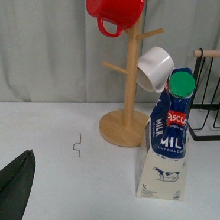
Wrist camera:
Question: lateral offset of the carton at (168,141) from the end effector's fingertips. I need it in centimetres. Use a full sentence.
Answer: For the fingers to line up with the carton at (168,141), the hand should shift 6.8 cm to the right.

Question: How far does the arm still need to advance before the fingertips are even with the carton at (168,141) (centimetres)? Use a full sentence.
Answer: Only counting the approach direction, the carton at (168,141) is forward of the fingertip plane by 15.1 cm.

